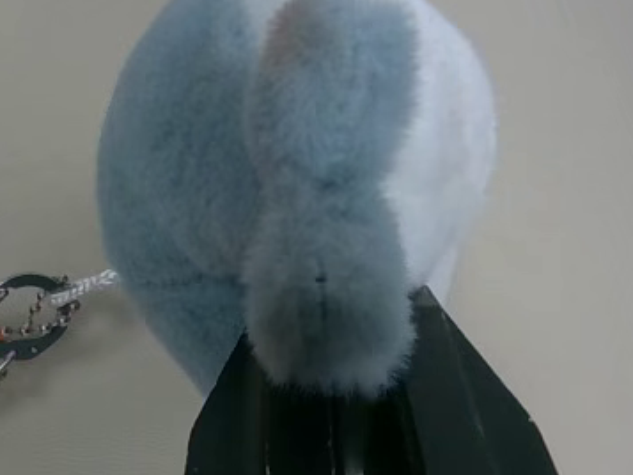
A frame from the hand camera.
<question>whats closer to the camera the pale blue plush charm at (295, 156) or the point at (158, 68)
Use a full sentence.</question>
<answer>Comparing the pale blue plush charm at (295, 156) with the point at (158, 68), the nearer to the camera is the pale blue plush charm at (295, 156).</answer>
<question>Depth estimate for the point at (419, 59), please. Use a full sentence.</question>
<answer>By my estimate, the point at (419, 59) is 71 millimetres from the camera.</answer>
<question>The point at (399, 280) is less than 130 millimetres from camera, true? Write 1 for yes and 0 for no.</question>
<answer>1</answer>
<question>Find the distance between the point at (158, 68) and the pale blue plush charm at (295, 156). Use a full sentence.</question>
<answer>The 3D distance between the point at (158, 68) and the pale blue plush charm at (295, 156) comes to 34 millimetres.</answer>
